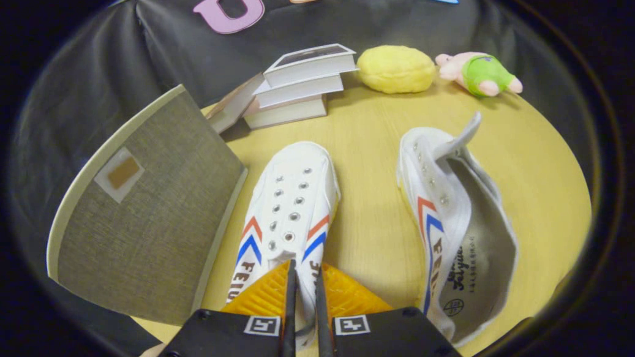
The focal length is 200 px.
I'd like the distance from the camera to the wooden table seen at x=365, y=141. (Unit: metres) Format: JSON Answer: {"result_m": 0.276}
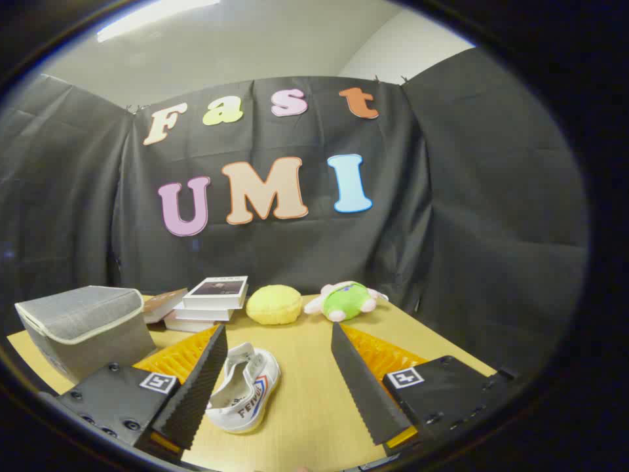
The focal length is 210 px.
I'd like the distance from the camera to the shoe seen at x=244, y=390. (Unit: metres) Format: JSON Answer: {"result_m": 0.219}
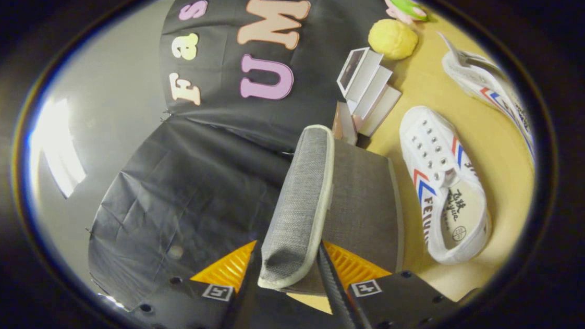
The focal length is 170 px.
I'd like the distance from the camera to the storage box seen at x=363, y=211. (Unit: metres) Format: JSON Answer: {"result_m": 0.202}
